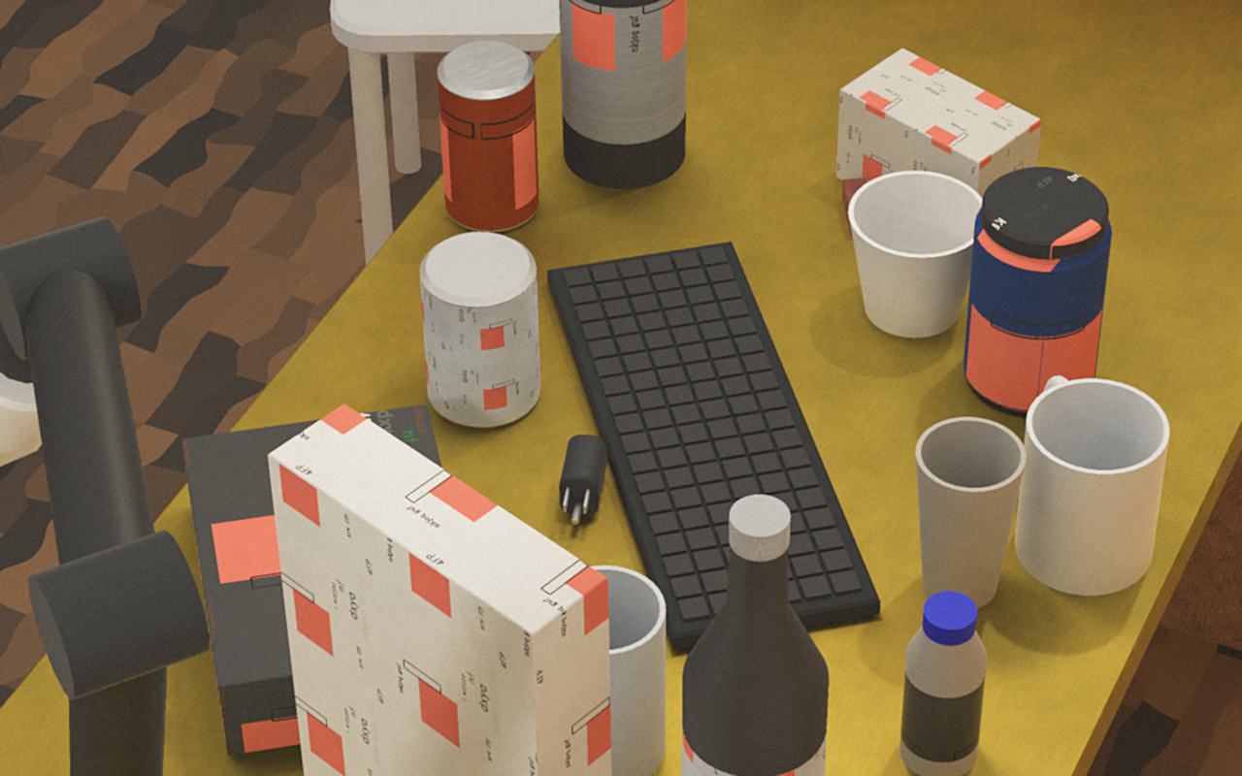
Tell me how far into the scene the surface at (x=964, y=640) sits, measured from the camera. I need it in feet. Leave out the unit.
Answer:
5.8
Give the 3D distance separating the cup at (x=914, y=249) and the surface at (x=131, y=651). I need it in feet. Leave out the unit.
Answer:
3.3
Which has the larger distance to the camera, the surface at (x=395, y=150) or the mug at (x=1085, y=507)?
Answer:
surface at (x=395, y=150)
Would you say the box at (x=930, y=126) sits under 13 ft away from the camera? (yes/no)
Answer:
Yes
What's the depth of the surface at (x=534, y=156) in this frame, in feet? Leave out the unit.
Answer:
7.2
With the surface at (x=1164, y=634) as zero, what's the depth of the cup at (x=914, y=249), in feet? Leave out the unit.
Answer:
-2.5
